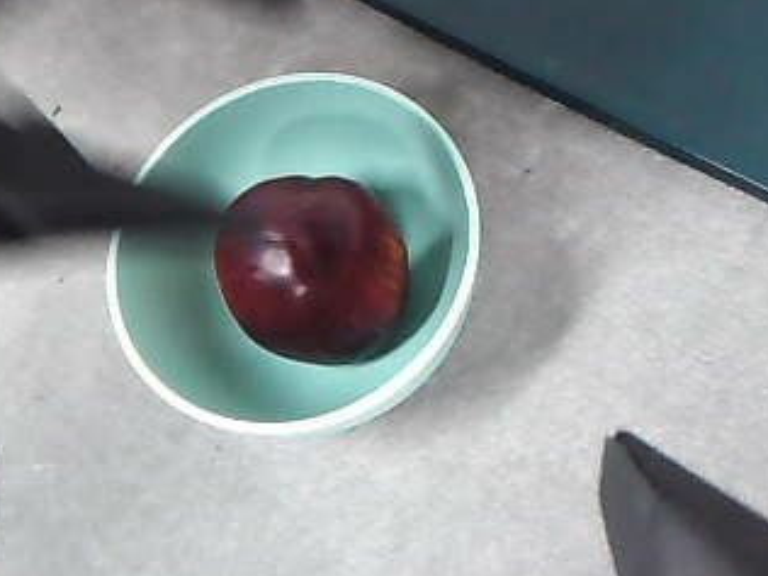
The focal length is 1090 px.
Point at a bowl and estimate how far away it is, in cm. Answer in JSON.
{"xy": [168, 334], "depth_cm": 36.0}
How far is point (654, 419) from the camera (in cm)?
33.6
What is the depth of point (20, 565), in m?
0.38
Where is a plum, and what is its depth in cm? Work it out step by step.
Location: (314, 266)
Opposite edges: (215, 269), (409, 269)
Apparent span = 409 - 215 = 194 px
Real span: about 6.2 cm
Distance = focal length * real span / apparent span = 1090 * 6.2 / 194 = 34.8 cm
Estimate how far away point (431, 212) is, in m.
0.37
